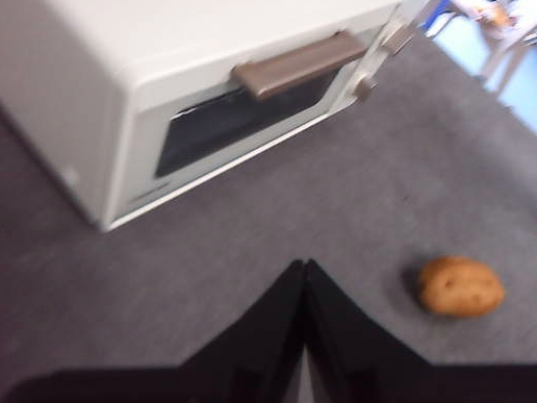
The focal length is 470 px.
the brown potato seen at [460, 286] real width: 6 centimeters.
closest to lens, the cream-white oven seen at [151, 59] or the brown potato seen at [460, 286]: The cream-white oven.
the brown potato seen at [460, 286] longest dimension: 9 centimeters.
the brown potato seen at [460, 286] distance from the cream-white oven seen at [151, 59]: 37 centimeters.
